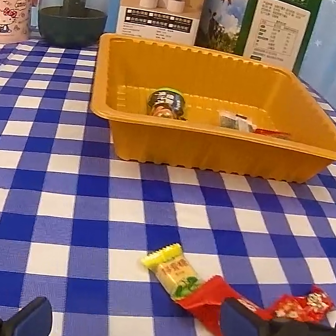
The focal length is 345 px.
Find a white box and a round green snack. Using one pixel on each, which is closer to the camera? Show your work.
White box: at (163, 1), depth ≈ 47.4 cm
Round green snack: at (166, 103), depth ≈ 38.5 cm
Comparison: 38.5 < 47.4
Closer to the camera: round green snack
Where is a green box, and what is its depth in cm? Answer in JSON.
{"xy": [266, 24], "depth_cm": 42.8}
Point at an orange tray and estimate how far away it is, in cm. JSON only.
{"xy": [244, 158], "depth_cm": 32.0}
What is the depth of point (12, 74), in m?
0.430
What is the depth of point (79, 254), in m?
0.241
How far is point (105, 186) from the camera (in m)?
0.295
